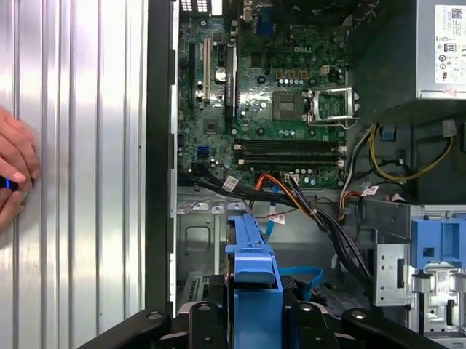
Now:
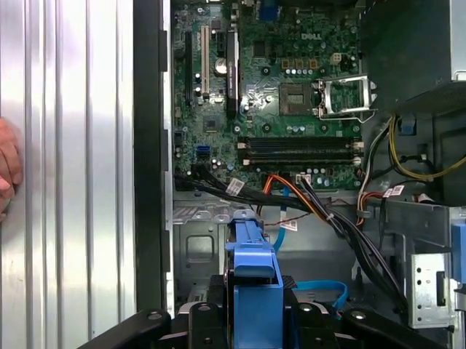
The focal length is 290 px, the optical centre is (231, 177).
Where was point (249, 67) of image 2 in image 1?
[246, 76]
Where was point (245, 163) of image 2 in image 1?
[240, 162]
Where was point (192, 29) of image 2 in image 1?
[195, 40]
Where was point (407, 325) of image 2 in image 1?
[372, 304]
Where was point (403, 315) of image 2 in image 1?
[370, 297]
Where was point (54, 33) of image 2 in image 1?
[70, 40]
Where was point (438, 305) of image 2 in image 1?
[398, 287]
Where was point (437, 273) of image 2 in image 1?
[398, 260]
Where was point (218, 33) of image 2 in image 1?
[219, 44]
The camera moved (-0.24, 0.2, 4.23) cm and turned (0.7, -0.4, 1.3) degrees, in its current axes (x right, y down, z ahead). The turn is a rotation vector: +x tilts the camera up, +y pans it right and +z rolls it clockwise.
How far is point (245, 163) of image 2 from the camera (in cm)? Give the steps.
In image 1: (240, 162)
Lens distortion: small
Without the rotation = (240, 162) rotated by (-0.7, 0.4, -1.3) degrees = (242, 165)
Shift in x = 242 - 245 = -3 px, too small to triangulate
Depth by eye ≈ 35.1 cm
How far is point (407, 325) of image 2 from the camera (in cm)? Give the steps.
In image 1: (372, 304)
Lens distortion: small
Without the rotation = (372, 304) rotated by (-0.7, 0.4, -1.3) degrees = (378, 305)
Shift in x = 378 - 407 = -29 px
Pixels from centre = 378 - 231 = 147 px
Depth = (focal length · move right - pixels from centre · move ahead) / shift = (290 · (-0.24) - 147 · 4.23) / (-29) = (-69.6 - 621.81) / (-29) = -691.41 / (-29) = 23.8 cm
